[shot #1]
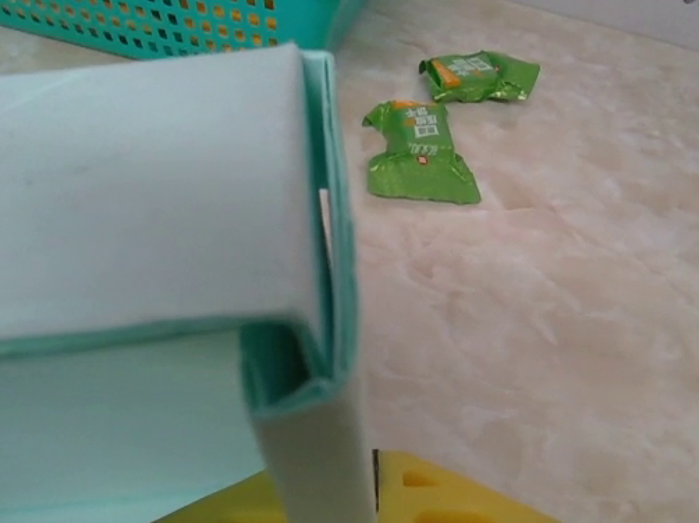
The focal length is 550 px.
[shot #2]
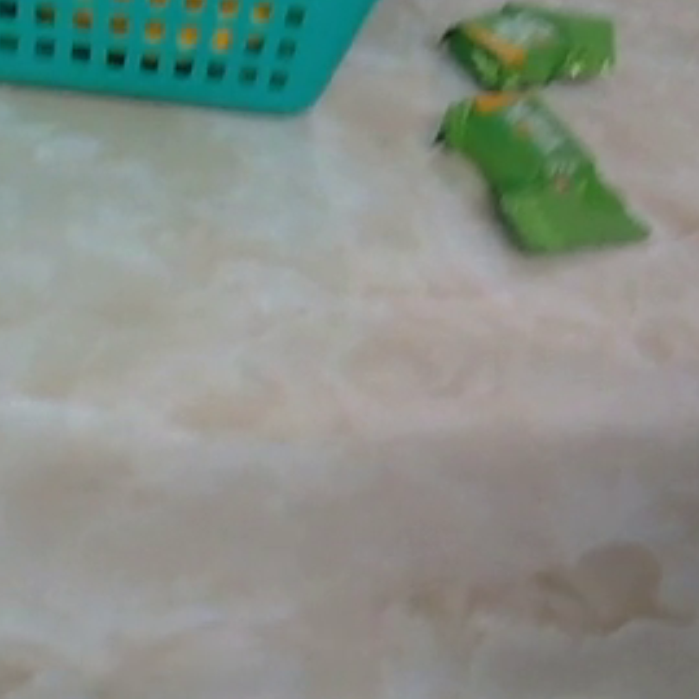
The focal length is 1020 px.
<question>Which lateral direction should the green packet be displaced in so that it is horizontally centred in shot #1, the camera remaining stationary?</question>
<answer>Left</answer>
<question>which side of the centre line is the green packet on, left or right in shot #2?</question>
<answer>Right</answer>
